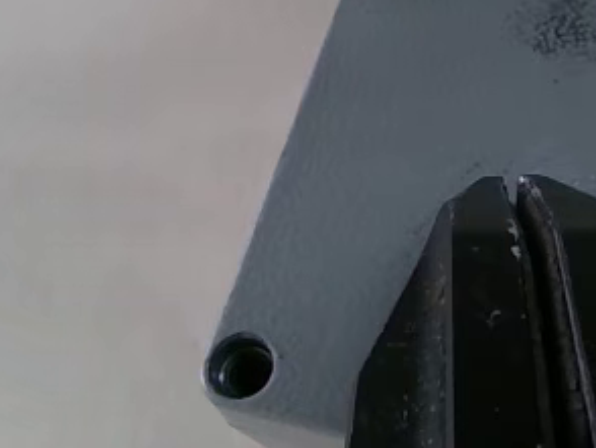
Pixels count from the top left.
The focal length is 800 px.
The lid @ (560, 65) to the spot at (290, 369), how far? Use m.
Around 0.054 m.

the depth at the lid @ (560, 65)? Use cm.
Close to 10.6 cm.

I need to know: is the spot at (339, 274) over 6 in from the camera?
no

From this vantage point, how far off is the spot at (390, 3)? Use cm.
It's 11.6 cm away.

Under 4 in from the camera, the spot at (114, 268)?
no

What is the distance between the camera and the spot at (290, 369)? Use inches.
I'd estimate 3.9 in.

